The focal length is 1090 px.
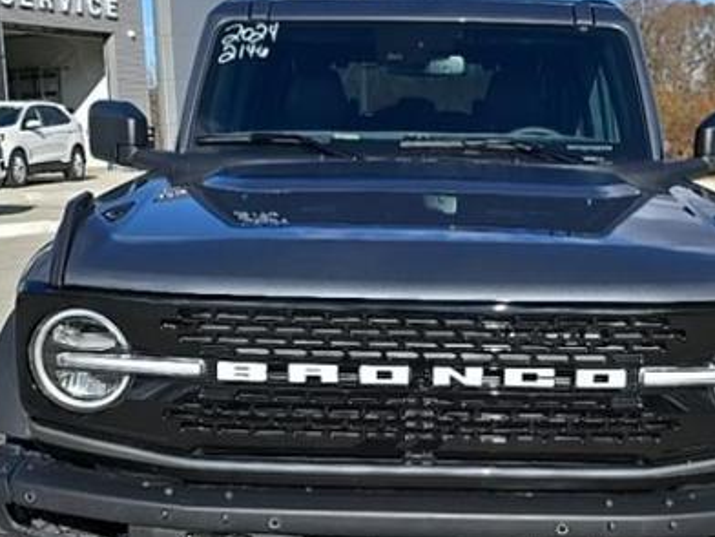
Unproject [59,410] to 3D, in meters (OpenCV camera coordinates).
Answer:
(-0.65, 0.31, 2.38)

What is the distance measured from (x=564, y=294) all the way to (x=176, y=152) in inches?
70.8

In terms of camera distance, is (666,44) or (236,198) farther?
(666,44)

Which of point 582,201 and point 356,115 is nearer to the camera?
point 582,201

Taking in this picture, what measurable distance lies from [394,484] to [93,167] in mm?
27223

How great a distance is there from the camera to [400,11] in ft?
13.0

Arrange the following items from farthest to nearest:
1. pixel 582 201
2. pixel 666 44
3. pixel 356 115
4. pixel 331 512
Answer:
pixel 666 44 > pixel 356 115 > pixel 582 201 > pixel 331 512

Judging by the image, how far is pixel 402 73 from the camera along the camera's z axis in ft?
12.7

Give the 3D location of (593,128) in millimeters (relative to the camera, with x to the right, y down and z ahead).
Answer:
(803, -470, 3744)

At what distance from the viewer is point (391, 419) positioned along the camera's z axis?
227cm

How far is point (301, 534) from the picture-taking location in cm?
219

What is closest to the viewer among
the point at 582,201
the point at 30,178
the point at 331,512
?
the point at 331,512

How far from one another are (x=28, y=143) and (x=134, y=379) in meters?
21.8

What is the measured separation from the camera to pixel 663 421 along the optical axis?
7.45ft

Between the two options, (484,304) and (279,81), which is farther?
(279,81)

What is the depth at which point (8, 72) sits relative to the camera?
38.0 metres

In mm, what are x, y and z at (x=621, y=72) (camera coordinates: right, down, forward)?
(930, -687, 3897)

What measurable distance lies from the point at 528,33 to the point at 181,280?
210 cm

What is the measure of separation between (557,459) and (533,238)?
1.61ft

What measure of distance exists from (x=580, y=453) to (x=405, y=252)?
22.2 inches

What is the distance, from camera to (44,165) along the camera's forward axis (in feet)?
77.8

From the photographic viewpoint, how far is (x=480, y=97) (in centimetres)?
382

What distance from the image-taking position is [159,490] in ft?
7.41
